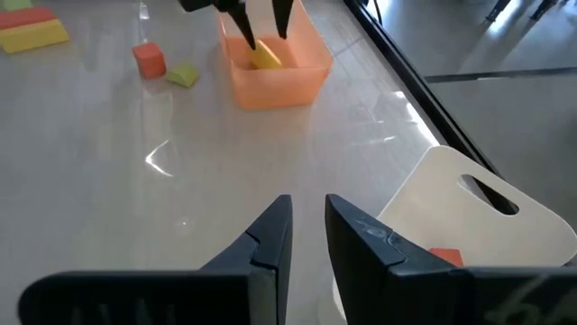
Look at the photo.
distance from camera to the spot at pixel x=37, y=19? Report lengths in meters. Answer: 0.374 meters
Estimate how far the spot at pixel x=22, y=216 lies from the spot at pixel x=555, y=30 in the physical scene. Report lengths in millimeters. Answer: 3808 millimeters
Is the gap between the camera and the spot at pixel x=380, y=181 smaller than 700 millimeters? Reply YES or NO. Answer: YES
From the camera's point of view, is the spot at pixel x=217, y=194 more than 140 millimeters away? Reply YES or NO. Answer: YES
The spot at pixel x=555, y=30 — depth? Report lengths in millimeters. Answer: 2654 millimeters
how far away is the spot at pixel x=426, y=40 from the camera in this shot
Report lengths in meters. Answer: 2.214 meters
